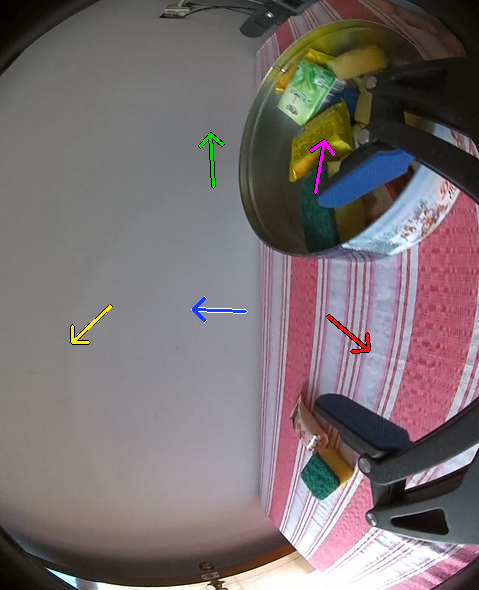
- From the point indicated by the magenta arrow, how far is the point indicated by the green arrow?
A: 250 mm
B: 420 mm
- A
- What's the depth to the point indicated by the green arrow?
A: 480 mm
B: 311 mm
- B
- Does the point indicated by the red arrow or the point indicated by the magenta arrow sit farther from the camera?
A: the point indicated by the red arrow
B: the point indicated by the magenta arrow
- A
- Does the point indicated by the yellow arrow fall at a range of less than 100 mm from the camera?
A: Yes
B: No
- B
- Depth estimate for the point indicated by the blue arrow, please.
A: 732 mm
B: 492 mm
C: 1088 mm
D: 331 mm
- D
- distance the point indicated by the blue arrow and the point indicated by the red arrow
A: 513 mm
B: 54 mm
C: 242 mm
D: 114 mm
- C
